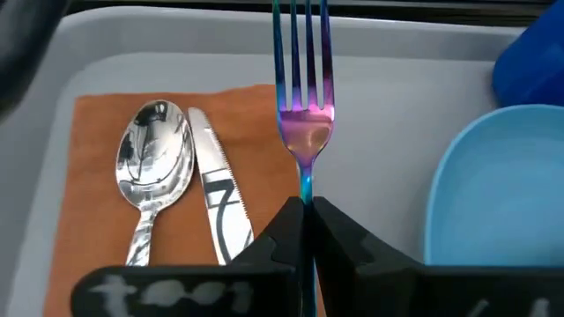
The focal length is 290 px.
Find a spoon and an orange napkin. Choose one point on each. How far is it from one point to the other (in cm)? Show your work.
Spoon: pixel (155, 154), depth ≈ 15.6 cm
Orange napkin: pixel (99, 219), depth ≈ 14.0 cm
Gap in the image plane ≈ 3.9 cm
Depth gap = 15.6 − 14.0 = 1.6 cm
Distance = √(gap in the image plane² + depth gap²) = √(3.9² + 1.6²) = 4.2 cm
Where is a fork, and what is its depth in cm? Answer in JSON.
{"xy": [304, 122], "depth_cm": 11.1}
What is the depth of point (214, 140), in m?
0.162
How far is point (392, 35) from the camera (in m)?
0.231
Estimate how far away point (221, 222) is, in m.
0.142
